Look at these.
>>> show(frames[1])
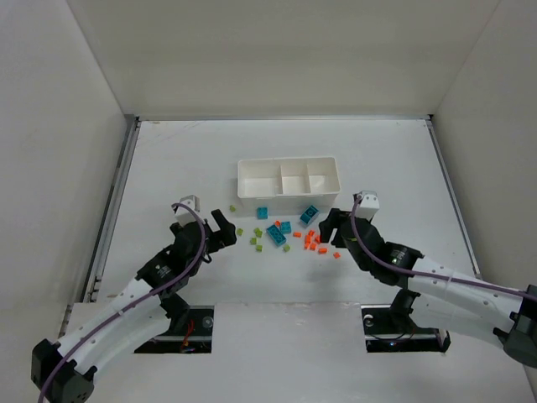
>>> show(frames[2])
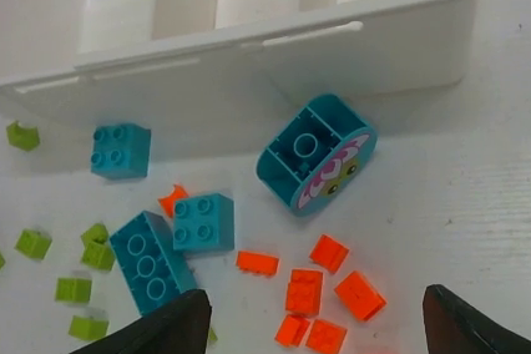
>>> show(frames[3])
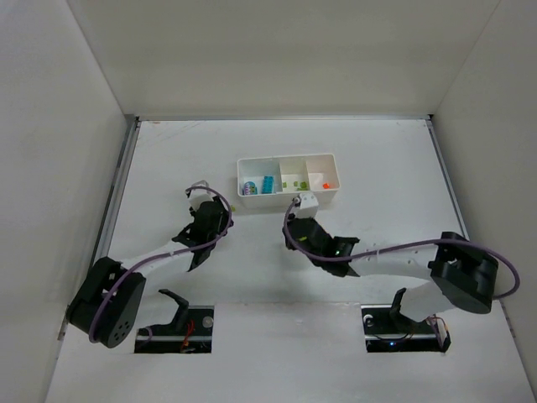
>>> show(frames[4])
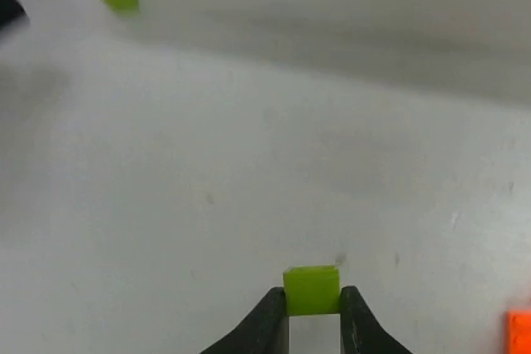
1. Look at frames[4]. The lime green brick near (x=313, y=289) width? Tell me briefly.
15 mm wide.
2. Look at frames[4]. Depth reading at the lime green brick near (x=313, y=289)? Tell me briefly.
137 mm or so.
